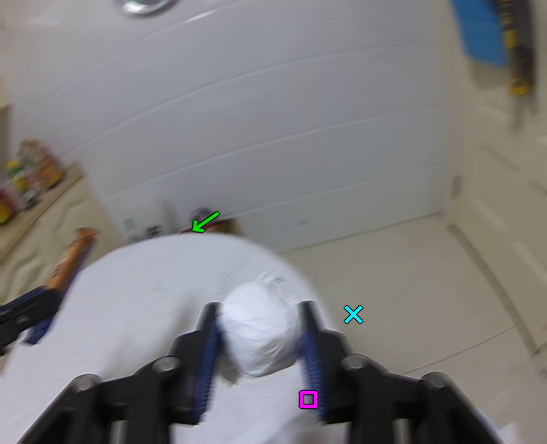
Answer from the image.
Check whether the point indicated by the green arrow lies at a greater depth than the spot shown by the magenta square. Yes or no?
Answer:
yes
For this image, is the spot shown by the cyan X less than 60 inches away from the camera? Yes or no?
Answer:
yes
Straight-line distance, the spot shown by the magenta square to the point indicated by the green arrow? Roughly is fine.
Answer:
46 inches
